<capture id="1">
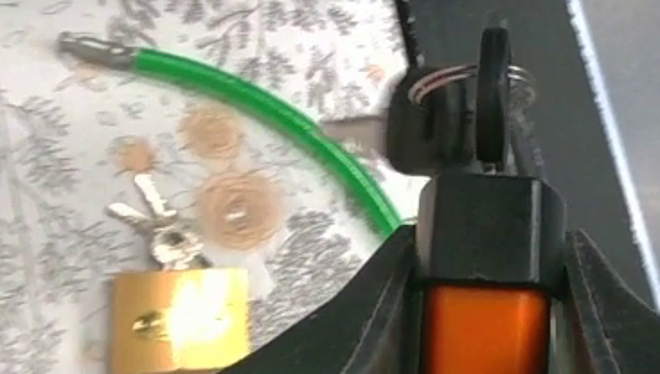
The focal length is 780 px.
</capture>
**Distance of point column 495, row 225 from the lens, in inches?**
4.2

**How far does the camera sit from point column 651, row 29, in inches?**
20.1

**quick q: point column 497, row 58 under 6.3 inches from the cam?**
Yes.

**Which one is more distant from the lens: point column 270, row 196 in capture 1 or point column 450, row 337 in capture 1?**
point column 270, row 196 in capture 1

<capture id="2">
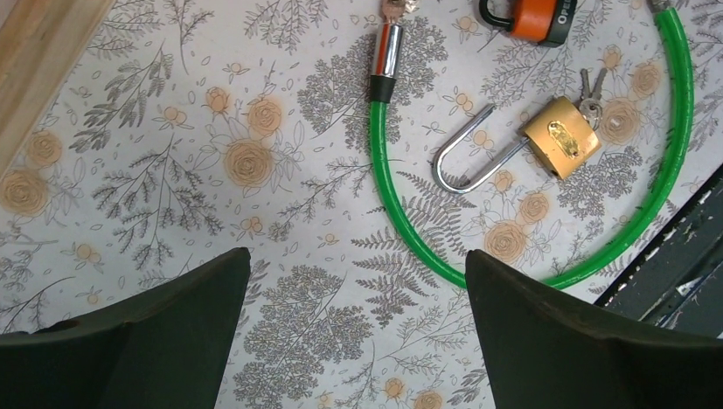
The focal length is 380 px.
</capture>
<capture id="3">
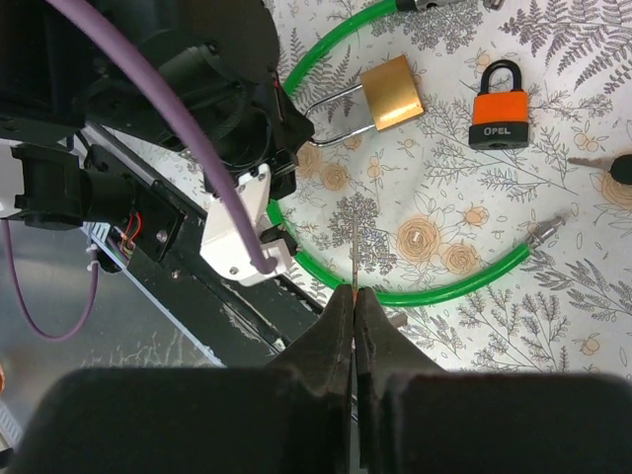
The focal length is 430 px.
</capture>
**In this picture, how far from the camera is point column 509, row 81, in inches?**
13.4

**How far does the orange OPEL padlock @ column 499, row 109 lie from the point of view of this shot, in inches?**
12.8

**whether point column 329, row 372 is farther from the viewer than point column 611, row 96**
No.

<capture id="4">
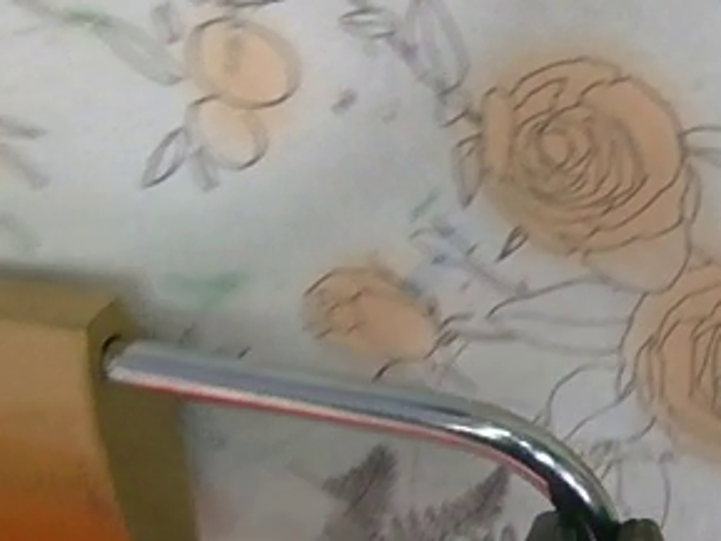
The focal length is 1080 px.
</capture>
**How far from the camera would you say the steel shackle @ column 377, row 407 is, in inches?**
5.6

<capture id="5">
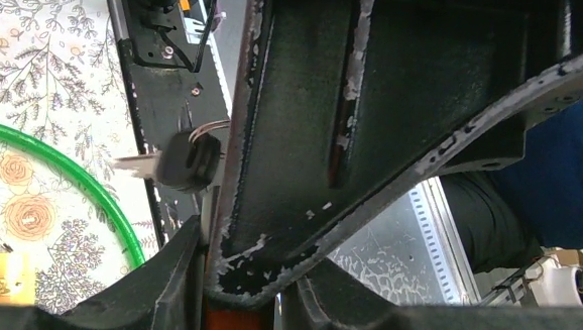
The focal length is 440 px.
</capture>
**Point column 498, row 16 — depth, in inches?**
3.8

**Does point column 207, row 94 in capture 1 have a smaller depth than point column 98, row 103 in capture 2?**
No.

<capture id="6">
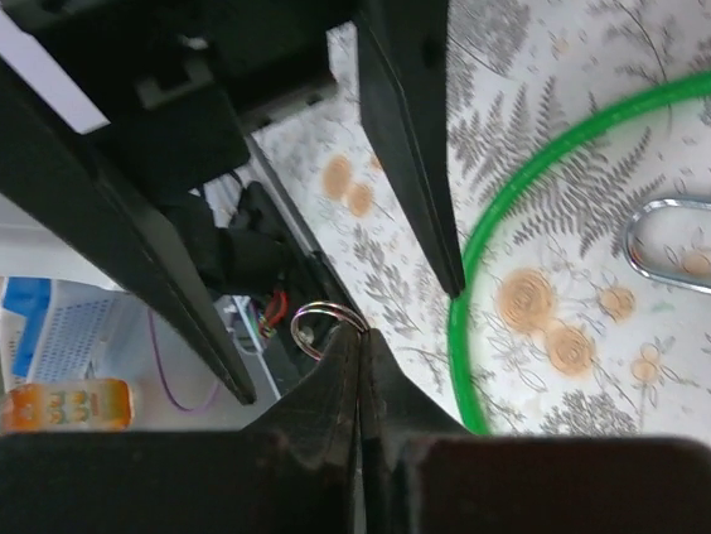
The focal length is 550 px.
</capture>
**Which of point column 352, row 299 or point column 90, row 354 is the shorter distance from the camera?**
point column 352, row 299

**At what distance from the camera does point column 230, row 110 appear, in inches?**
6.6

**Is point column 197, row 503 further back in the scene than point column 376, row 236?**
No.

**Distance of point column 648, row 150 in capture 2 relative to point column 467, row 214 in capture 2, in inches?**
7.0

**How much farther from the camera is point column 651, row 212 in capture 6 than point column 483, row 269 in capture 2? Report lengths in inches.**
6.3

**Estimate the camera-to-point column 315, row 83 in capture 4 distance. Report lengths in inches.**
5.5

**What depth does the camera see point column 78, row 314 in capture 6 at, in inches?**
32.5

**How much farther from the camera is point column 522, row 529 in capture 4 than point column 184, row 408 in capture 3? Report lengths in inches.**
5.5

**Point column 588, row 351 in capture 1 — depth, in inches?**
3.3

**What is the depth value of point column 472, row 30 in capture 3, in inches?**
14.1

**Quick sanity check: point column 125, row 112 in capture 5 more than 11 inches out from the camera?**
Yes.

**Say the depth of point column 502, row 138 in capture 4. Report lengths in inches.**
5.3

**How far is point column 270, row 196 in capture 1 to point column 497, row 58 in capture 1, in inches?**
11.3

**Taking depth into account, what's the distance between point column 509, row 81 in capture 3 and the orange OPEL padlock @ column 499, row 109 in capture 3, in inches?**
1.4

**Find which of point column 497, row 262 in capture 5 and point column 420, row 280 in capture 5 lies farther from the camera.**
point column 497, row 262 in capture 5

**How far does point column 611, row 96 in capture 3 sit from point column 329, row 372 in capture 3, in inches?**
13.5

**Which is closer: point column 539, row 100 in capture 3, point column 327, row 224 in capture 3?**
point column 539, row 100 in capture 3

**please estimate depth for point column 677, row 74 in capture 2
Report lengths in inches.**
12.7

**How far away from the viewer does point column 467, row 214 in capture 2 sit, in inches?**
13.2

